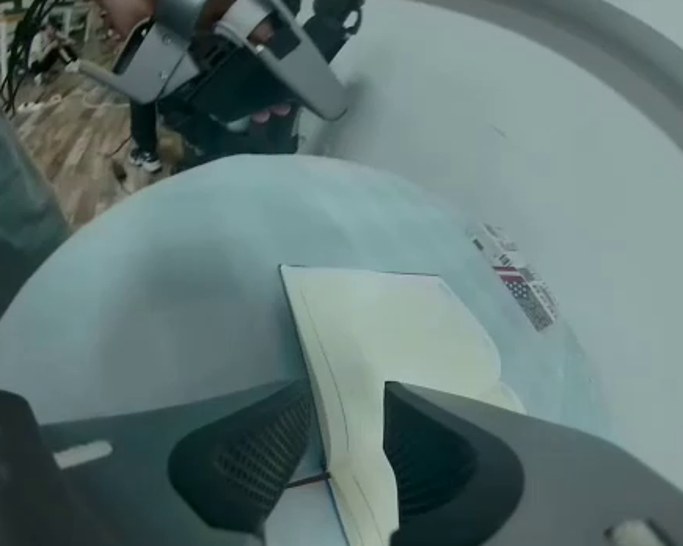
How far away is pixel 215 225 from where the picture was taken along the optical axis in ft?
0.621

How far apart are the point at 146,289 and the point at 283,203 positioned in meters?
0.160

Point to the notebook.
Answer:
[391, 323]

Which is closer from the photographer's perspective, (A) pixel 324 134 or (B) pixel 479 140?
(B) pixel 479 140

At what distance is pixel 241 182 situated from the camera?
23.7 centimetres

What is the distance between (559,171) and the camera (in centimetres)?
51.1

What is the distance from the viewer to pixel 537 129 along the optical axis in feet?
1.754

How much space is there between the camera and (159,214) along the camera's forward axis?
0.548ft

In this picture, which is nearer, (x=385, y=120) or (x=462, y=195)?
(x=462, y=195)

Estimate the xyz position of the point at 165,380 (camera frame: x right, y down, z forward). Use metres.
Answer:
(-0.098, 0.060, 0.109)

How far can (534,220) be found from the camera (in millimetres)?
592

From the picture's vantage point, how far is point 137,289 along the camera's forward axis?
5.04 inches

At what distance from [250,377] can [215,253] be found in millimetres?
98

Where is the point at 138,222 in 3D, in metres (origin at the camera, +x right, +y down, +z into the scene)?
(-0.160, -0.040, 0.153)

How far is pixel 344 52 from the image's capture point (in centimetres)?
114.4

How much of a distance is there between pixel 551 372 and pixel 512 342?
12.6 centimetres

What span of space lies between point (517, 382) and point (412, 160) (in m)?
0.905

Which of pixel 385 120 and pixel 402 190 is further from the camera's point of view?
pixel 385 120
